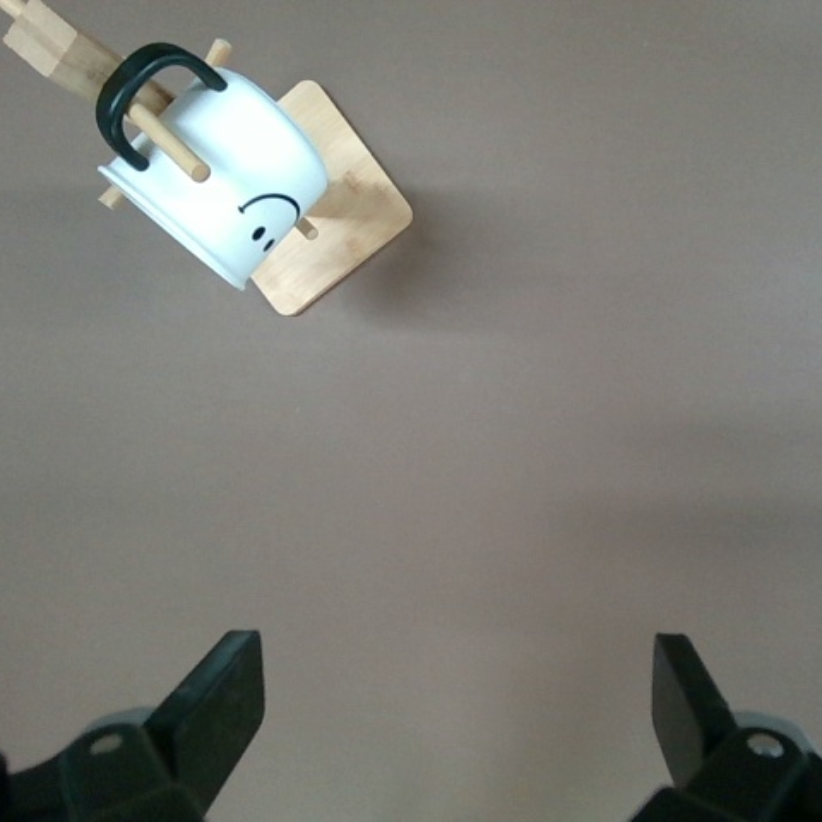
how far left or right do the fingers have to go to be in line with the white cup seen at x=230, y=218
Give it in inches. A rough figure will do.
5 in to the left to line up with the white cup seen at x=230, y=218.
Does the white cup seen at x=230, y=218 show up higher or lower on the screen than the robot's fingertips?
In the picture, the white cup seen at x=230, y=218 appears higher than the robot's fingertips.
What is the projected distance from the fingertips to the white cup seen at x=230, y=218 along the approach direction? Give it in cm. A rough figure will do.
About 20 cm, forward only.
